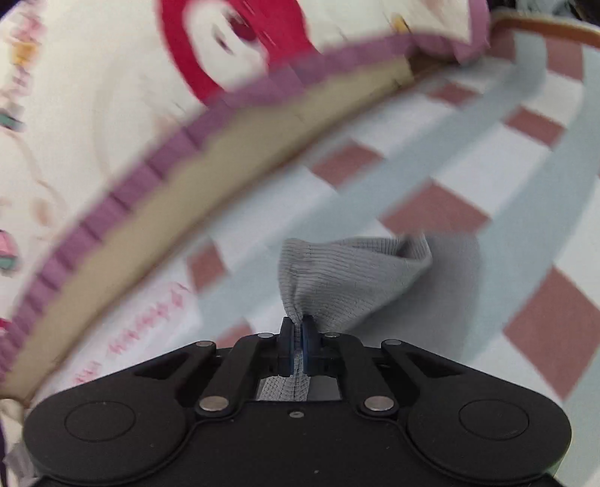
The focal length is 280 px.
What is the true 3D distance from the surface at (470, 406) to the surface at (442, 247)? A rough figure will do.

0.15 m.

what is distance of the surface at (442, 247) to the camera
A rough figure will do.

0.18 m.

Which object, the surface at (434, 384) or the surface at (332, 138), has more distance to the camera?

The surface at (332, 138).

